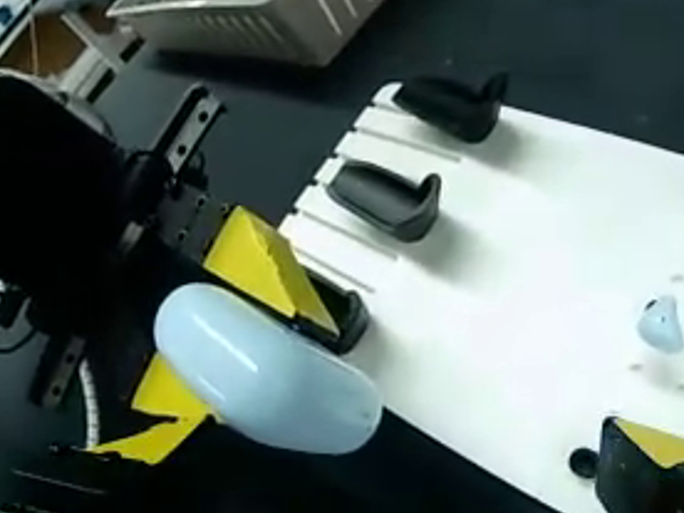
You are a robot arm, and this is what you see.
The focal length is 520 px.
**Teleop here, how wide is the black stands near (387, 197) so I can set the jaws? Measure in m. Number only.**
0.029

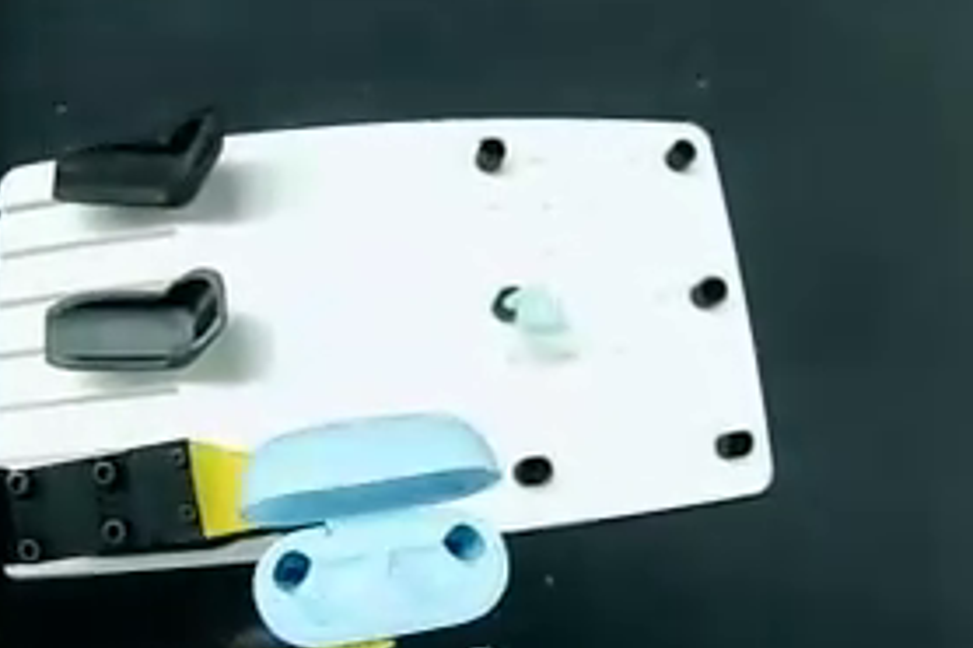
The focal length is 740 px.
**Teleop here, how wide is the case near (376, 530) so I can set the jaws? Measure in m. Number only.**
0.041

